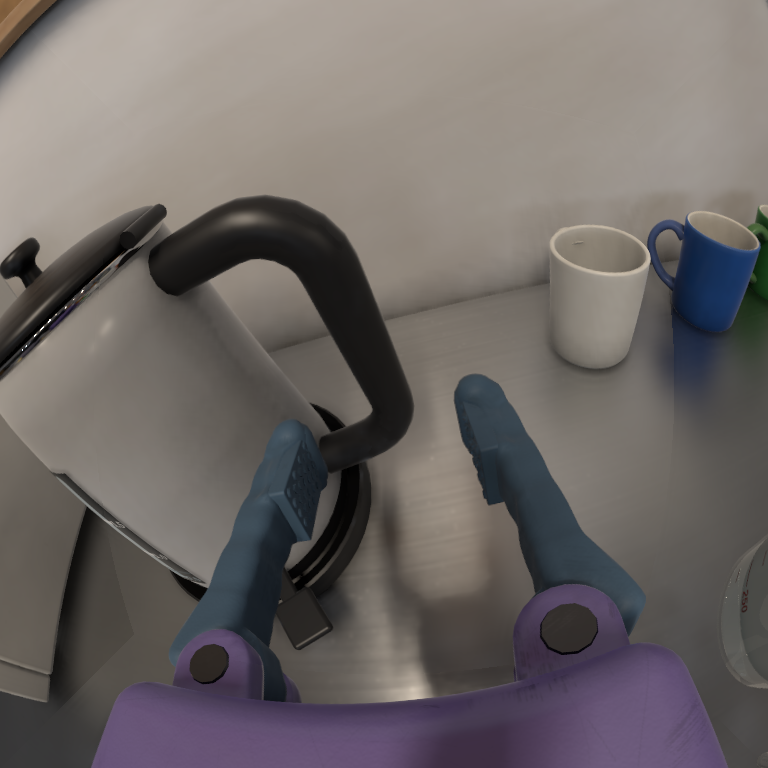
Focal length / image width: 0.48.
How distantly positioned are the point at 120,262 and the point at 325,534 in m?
0.18

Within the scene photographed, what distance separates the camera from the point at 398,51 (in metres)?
0.20

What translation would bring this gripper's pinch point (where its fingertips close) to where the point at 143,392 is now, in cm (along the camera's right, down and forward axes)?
(-8.9, -1.5, -1.9)

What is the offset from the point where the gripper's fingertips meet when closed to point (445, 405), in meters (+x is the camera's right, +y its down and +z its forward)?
(0.048, -0.001, 0.158)

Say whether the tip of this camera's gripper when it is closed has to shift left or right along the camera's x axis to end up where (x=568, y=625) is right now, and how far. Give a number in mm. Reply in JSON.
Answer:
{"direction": "right", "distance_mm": 27}

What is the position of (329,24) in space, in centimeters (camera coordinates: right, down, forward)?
(-4.1, -27.0, 18.2)

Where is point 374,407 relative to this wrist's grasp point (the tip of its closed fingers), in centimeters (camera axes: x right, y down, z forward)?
(-0.6, -0.7, 4.9)

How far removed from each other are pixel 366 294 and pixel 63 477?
0.502 ft

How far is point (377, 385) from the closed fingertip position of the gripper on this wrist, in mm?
37

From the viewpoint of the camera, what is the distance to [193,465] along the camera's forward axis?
0.450 ft

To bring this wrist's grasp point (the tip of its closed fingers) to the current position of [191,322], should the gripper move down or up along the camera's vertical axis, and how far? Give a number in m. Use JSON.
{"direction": "up", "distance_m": 0.043}

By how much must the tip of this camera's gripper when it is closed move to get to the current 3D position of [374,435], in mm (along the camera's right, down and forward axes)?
(-6, 9, 64)

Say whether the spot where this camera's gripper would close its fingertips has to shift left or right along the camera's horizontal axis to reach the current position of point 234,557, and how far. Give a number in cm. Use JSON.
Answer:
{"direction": "left", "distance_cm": 3.9}

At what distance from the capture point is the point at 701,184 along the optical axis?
270 millimetres

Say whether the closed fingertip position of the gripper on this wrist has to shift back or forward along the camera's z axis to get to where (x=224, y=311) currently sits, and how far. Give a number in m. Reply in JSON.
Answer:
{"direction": "forward", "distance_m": 0.027}

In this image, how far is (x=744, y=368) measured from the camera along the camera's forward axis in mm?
222

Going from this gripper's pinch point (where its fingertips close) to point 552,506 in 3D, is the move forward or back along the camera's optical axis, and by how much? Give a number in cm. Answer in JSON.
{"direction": "back", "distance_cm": 6.5}

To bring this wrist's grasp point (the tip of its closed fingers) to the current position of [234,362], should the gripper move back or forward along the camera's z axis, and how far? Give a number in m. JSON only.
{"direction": "forward", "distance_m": 0.021}

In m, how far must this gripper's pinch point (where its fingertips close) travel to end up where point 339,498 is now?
0.11

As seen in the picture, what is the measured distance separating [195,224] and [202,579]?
0.616 ft
